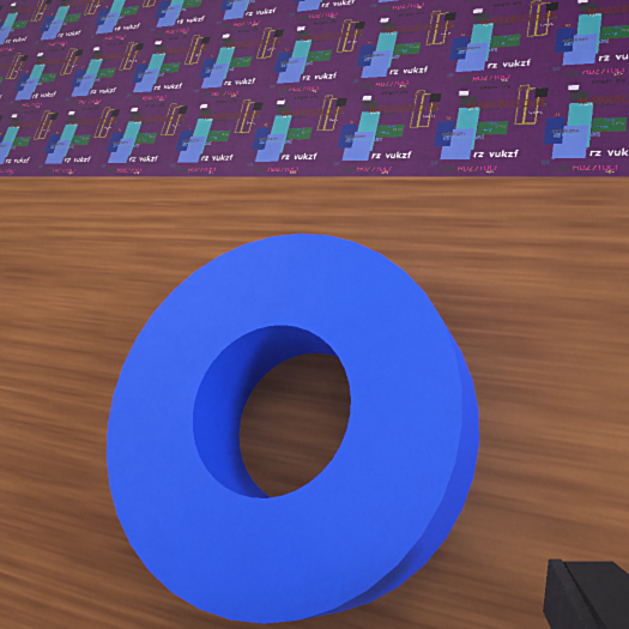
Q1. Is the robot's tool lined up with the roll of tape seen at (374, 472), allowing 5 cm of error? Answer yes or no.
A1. yes

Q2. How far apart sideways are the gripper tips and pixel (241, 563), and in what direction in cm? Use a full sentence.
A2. Lining my fingers up with pixel (241, 563) takes a sideways move of 0.4 cm left.

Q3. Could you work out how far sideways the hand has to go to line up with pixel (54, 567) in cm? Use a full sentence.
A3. The left/right displacement of pixel (54, 567) relative to the tool tip is 5.0 cm left.

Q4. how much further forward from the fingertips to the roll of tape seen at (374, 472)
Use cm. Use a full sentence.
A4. Ignoring sideways offset, the roll of tape seen at (374, 472) is ahead of the fingertips along the approach axis by 2.3 cm.

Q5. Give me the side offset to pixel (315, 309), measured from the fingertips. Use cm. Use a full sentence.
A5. Centering the tool tip on pixel (315, 309) calls for a sideways translation of 0.9 cm right.

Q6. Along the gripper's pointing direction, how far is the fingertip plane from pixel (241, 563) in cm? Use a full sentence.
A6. In the pointing direction, the distance still to close between the jaws and pixel (241, 563) is 2.2 cm.

